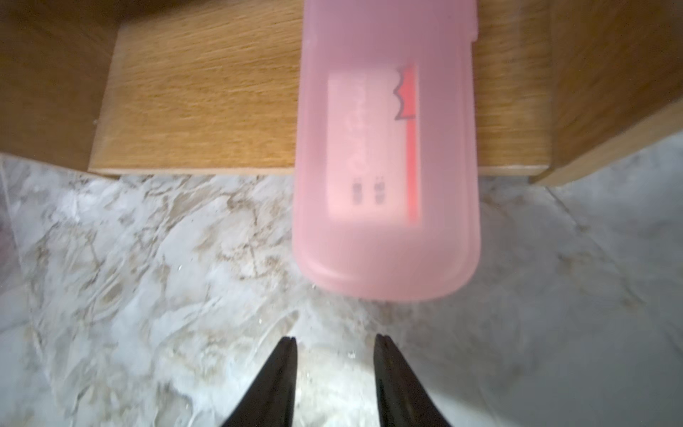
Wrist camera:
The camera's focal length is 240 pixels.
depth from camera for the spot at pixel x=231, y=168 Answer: Somewhere near 5.7 inches.
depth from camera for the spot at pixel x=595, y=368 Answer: Somewhere near 3.8 inches.
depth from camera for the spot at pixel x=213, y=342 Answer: Somewhere near 6.1 inches.
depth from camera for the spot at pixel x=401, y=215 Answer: Somewhere near 3.7 inches.
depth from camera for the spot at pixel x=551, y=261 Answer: Somewhere near 4.1 inches.
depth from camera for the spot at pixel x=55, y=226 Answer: Somewhere near 9.2 inches.
